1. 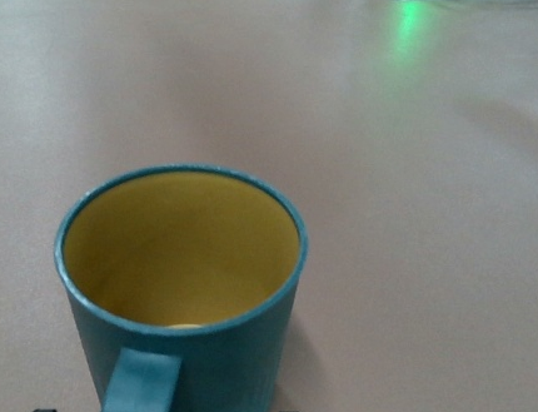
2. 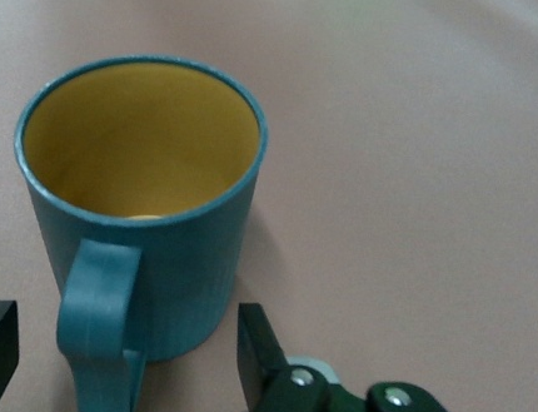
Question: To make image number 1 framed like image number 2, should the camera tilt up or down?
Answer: down

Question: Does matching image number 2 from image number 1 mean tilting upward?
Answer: no

